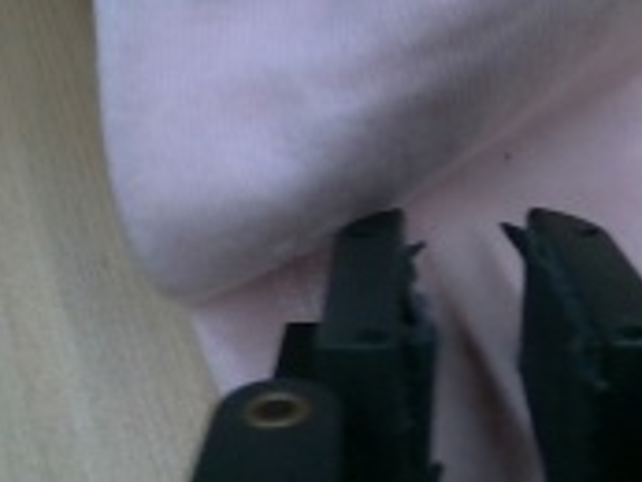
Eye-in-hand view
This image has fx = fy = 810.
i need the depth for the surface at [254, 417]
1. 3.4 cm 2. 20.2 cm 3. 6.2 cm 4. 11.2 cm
3. 6.2 cm

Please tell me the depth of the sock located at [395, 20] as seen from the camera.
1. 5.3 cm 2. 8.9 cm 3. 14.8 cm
2. 8.9 cm

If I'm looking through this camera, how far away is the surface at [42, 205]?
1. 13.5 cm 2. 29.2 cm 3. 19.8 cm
1. 13.5 cm

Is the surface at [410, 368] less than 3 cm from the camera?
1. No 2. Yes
1. No

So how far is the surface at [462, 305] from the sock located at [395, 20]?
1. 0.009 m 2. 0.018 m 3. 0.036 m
3. 0.036 m

